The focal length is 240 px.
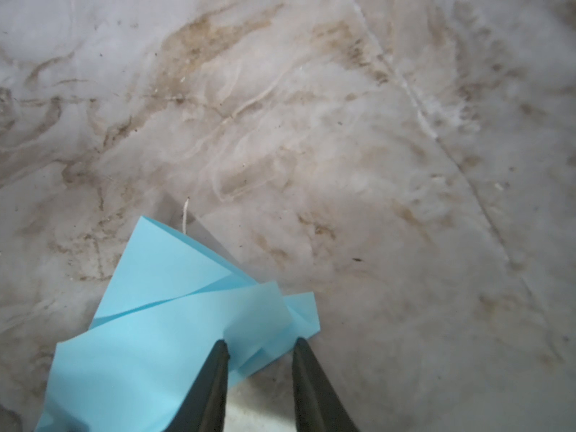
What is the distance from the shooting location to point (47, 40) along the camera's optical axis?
0.364 ft

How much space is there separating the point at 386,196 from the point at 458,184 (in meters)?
0.024

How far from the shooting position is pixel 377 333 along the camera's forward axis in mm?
96

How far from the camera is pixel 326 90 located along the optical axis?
3.87 inches

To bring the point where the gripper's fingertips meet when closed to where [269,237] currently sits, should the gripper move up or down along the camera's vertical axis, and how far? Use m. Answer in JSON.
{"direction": "up", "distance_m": 0.041}

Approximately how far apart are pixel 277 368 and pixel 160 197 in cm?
8.5

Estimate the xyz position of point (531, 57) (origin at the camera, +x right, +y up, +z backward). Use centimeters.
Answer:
(8.2, 5.0, -9.2)

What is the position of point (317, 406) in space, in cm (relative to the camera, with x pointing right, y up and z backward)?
(0.7, -4.6, -6.4)

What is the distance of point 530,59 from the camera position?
9.2cm

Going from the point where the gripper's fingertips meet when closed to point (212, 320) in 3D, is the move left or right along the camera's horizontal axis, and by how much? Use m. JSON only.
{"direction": "left", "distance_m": 0.020}

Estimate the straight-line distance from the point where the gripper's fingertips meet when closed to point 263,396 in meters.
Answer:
0.021

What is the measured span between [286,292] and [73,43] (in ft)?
0.504

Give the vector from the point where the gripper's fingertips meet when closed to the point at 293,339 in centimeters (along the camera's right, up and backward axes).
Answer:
(1.4, 0.4, -0.3)

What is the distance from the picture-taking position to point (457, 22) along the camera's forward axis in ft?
0.309

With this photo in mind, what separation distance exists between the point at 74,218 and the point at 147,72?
0.248 feet

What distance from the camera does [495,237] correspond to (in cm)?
9.3

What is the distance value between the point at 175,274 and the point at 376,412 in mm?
94

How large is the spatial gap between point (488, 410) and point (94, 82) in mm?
206

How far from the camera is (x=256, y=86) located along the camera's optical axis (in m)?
0.101

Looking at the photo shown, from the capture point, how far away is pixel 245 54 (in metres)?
0.101

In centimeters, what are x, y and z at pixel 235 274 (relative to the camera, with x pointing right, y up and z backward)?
(-2.3, -2.3, -9.9)

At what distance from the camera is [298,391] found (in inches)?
3.28
